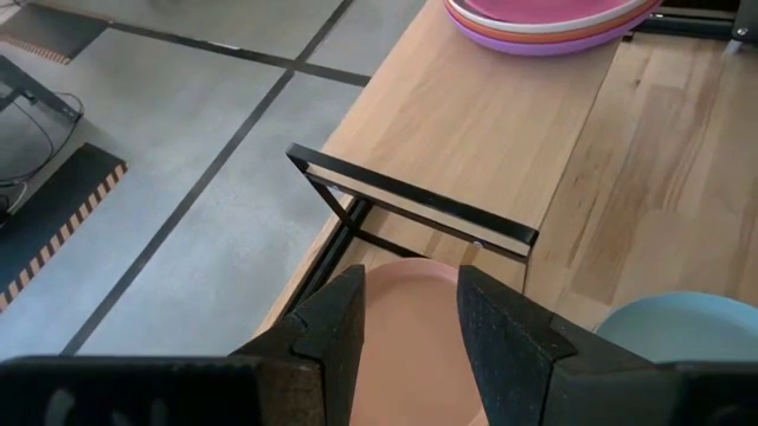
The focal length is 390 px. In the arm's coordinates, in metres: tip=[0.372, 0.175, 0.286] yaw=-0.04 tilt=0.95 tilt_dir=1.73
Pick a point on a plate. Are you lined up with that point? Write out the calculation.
Plate: at (417, 391)
Where the gripper would land if it went straight down: (481, 405)
Offset right in the picture ≈ -0.058 m
Offset up in the picture ≈ 0.015 m
Picture right, in the arm's axes = (cos(yaw), sin(yaw)) = (cos(-0.04), sin(-0.04)) = (0.999, -0.040)
Picture up, in the arm's axes = (-sin(yaw), cos(yaw)) = (0.040, 0.999)
Move = offset right × picture right + offset up × picture up = -0.058 × (0.999, -0.040) + 0.015 × (0.040, 0.999) = (-0.057, 0.017) m
New position = tip + move = (0.372, 0.175) + (-0.057, 0.017) = (0.315, 0.192) m
Length of the move = √((-0.057)² + 0.017²) = 0.059 m
Lined up (within 0.02 m)? 0.059 ≥ 0.02, so no
